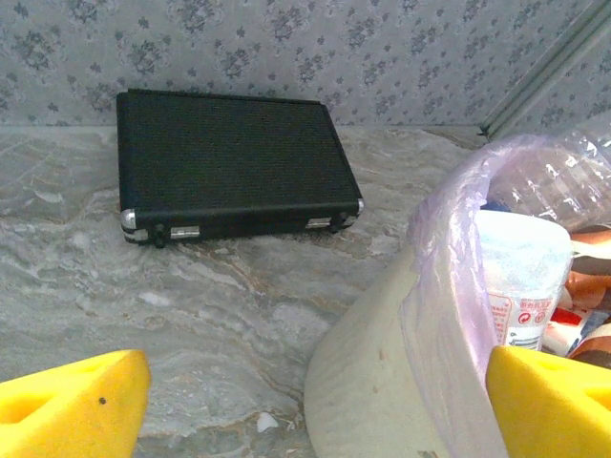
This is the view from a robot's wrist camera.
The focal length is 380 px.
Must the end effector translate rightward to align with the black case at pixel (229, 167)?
No
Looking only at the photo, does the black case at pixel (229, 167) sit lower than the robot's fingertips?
No
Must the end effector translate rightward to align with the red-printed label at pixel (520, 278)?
Yes
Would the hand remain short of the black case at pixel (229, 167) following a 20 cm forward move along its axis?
Yes
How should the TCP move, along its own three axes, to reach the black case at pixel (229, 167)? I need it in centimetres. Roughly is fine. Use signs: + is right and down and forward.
[-11, 6, 38]
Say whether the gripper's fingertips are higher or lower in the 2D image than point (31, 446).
Higher
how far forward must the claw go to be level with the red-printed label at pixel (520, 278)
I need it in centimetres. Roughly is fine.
8
